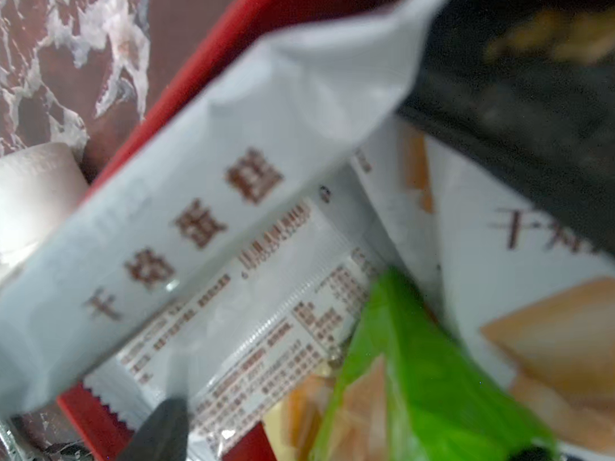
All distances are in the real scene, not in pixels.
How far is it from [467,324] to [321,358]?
40mm

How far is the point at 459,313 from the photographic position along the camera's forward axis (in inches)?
2.85

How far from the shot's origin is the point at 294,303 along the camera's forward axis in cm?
9.7

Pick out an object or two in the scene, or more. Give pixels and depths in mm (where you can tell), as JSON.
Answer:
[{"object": "white packet", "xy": [165, 244]}, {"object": "green packet", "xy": [413, 426], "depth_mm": 57}]

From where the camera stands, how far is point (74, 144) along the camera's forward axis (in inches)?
5.73

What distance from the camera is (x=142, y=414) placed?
3.90 inches

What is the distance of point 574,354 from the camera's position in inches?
2.55

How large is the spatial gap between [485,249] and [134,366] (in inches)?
3.26

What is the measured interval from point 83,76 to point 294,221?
100 millimetres

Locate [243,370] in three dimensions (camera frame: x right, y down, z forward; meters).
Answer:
(-0.017, 0.033, 0.100)

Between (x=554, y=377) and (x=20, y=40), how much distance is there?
18.8 centimetres

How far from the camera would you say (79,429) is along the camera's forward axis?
9.2 centimetres

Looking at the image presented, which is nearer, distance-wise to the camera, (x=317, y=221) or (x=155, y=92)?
(x=317, y=221)

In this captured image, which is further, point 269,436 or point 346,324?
point 269,436

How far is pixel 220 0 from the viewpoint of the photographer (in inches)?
3.92

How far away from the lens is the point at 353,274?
0.095 m

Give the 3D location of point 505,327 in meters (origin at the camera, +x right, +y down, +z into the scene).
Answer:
(0.033, 0.015, 0.069)

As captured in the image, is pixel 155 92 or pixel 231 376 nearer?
pixel 231 376
